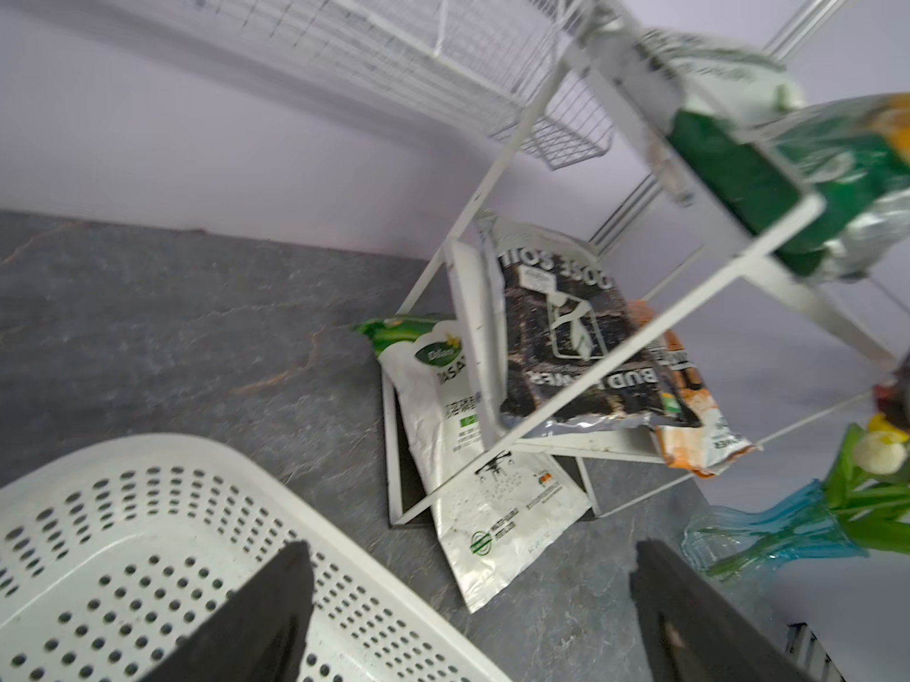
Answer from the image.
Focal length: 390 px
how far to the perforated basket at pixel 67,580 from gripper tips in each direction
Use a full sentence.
Your fingertips get to the perforated basket at pixel 67,580 if you move the hand 9.6 in to the left, 5.5 in down and 3.4 in forward.

